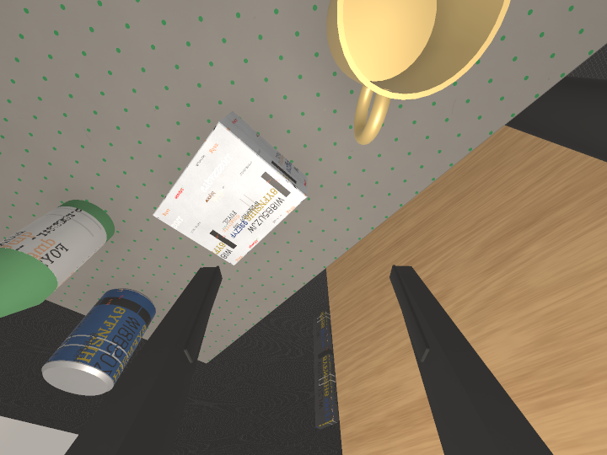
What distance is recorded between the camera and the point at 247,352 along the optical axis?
202.5cm

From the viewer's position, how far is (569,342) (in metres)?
0.382

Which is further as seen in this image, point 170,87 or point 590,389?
point 590,389

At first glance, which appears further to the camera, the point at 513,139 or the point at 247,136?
the point at 513,139

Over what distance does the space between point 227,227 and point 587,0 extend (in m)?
0.330

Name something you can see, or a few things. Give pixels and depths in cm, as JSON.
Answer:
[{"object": "box", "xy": [233, 191], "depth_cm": 22.6}, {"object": "can", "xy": [100, 344], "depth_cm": 29.6}, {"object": "bottle", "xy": [50, 253], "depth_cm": 22.9}, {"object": "mug", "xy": [406, 48], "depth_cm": 19.9}]

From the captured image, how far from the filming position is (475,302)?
51.6cm

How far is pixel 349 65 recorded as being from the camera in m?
0.138

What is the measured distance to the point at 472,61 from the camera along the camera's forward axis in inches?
5.39

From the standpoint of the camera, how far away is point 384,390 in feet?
1.840

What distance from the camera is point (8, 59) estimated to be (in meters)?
0.210

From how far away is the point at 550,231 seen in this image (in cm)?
48.5

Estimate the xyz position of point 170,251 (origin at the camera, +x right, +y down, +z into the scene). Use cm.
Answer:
(-16.7, 3.0, 32.3)

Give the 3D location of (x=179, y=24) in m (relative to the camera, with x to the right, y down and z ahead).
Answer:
(-0.095, -0.155, 0.196)

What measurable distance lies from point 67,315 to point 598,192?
2635mm

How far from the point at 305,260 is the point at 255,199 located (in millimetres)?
129

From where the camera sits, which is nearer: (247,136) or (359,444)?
(247,136)

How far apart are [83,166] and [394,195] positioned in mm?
323
